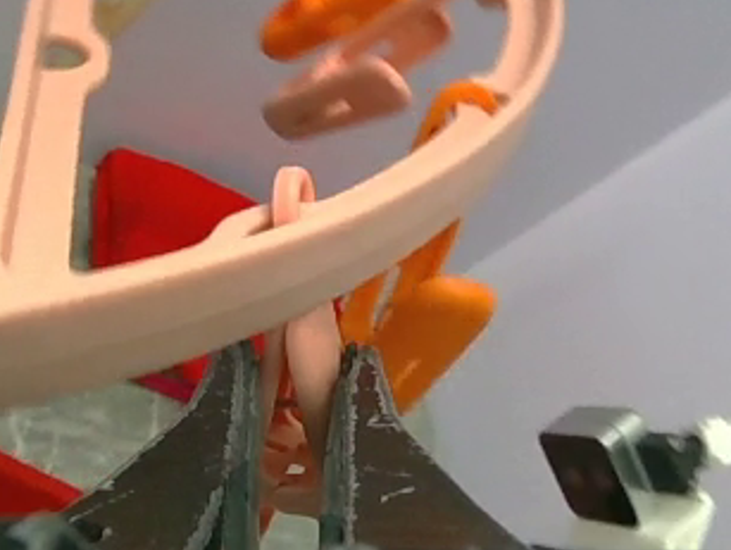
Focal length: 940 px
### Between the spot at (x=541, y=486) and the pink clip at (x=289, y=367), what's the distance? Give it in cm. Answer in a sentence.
From the spot at (x=541, y=486) to the pink clip at (x=289, y=367) it is 86.9 centimetres.

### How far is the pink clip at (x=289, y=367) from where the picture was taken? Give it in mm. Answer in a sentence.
The estimated depth of the pink clip at (x=289, y=367) from the camera is 131 millimetres.

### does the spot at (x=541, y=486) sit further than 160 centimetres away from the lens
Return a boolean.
False

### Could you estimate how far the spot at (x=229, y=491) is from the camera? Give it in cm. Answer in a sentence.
The spot at (x=229, y=491) sits 8.8 centimetres from the camera.

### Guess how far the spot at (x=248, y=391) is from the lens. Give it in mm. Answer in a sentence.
The spot at (x=248, y=391) lies at roughly 119 millimetres from the camera.

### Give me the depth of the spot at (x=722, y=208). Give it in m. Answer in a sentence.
Along the camera's viewing axis, the spot at (x=722, y=208) is 0.924 metres out.

